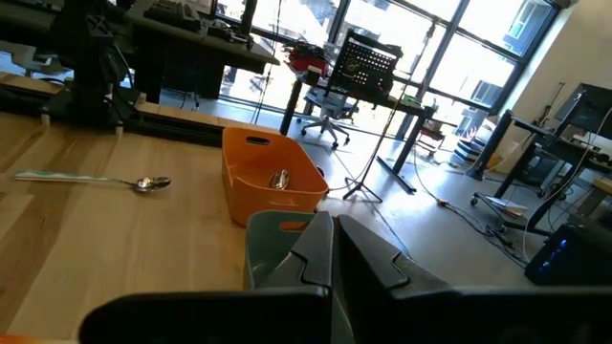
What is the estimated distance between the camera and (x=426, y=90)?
14.154 feet

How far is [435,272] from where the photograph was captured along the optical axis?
204.9cm

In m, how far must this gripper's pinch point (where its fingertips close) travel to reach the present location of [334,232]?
0.022

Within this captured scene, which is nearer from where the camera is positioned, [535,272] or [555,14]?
[535,272]

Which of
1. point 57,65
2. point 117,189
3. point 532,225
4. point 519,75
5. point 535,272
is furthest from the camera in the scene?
point 519,75

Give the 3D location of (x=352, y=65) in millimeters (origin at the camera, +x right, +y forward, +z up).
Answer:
(292, 2255, 776)

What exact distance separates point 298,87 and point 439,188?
78.37 inches

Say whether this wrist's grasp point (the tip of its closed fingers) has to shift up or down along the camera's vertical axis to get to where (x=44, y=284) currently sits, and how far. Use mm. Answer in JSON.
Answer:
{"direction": "down", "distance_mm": 85}

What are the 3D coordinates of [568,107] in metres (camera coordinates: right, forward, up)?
(2.206, 2.649, 0.557)

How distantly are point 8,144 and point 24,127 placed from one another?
0.061 m

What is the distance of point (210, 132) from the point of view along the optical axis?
666 millimetres

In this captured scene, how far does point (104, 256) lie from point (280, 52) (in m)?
3.085

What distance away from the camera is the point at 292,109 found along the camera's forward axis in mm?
2695

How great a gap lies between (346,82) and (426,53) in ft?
7.640

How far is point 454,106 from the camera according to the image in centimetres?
459.4

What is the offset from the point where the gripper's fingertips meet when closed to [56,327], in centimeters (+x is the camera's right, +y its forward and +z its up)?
(-22.4, 14.8, -11.1)

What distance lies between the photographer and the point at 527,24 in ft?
14.117

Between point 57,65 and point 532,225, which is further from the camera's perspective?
point 532,225

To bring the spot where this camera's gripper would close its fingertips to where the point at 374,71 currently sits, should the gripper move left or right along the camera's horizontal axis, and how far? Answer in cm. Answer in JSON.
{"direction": "right", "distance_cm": 45.8}

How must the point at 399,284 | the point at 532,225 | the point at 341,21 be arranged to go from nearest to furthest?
the point at 399,284 < the point at 532,225 < the point at 341,21

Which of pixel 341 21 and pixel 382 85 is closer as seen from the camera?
pixel 382 85

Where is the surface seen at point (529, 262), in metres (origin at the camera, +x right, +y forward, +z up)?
(1.714, 2.431, -0.713)

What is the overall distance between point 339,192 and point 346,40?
3.879 ft

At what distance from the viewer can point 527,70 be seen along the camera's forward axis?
4514 mm

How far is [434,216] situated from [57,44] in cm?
283.0

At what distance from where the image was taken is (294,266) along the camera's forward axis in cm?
6.6

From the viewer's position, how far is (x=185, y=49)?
926 millimetres
